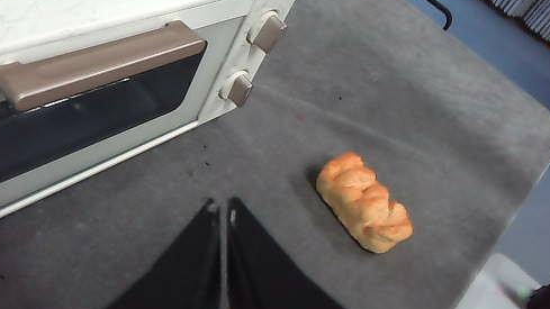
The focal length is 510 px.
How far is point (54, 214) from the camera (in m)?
0.431
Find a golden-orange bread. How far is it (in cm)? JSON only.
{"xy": [364, 200], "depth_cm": 50.7}
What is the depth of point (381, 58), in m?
0.801
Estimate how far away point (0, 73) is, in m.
0.266
